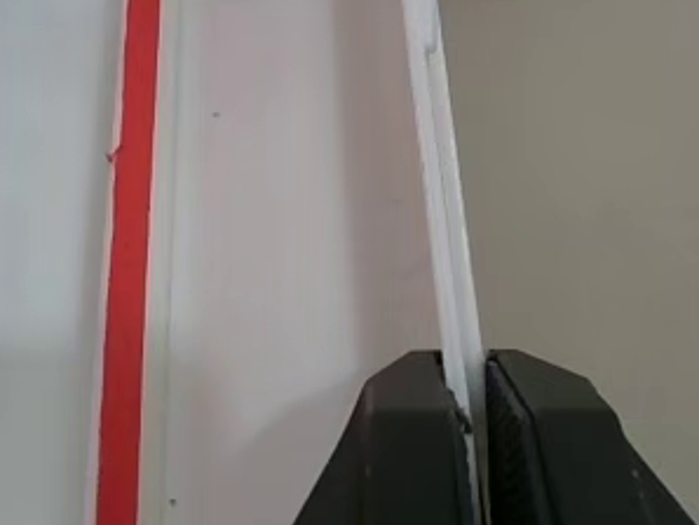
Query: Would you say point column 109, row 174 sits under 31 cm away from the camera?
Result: yes
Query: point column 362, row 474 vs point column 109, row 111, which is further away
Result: point column 109, row 111
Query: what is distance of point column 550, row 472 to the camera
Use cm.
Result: 6.9
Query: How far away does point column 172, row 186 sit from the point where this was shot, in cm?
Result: 12.8
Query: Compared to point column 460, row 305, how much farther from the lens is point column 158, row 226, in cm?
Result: 2.8
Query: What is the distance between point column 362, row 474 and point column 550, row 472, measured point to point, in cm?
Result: 1.4
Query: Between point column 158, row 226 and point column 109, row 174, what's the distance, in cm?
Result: 1.0
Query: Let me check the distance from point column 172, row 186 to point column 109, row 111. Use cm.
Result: 1.5
